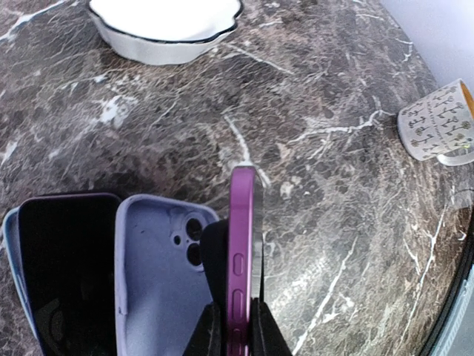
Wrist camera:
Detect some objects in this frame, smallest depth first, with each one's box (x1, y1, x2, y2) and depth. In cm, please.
black smartphone: [19, 193, 121, 356]; 12.4 cm
lavender phone case: [115, 194, 218, 356]; 14.2 cm
white bowl: [89, 0, 243, 65]; 16.1 cm

